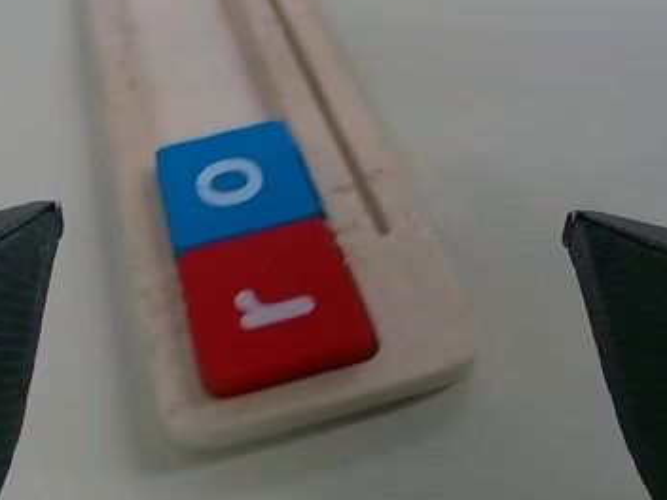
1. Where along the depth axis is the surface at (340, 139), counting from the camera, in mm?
188
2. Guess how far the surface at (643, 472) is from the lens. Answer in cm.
8.9
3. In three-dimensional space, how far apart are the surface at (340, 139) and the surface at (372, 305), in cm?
5.2
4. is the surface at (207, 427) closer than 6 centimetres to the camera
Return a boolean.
false
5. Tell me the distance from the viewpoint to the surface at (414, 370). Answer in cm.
14.5
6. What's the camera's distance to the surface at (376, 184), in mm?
175
